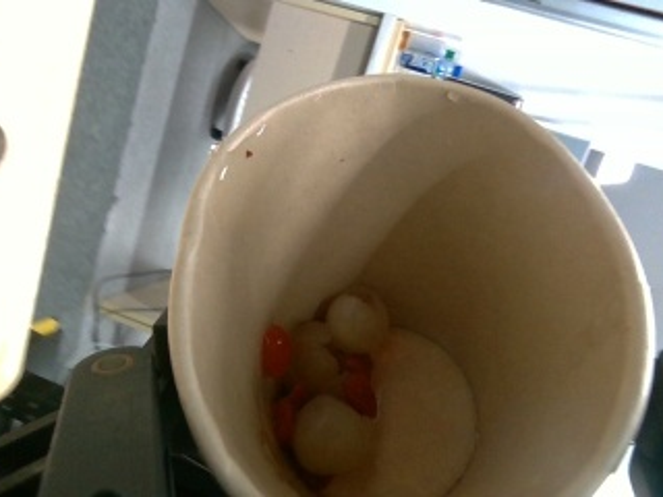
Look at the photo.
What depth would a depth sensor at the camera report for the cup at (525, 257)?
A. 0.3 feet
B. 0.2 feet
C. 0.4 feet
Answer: A.
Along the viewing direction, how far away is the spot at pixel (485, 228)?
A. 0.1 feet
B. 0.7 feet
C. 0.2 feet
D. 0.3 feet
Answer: D.
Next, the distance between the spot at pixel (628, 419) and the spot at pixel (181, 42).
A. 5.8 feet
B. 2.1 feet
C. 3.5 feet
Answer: A.
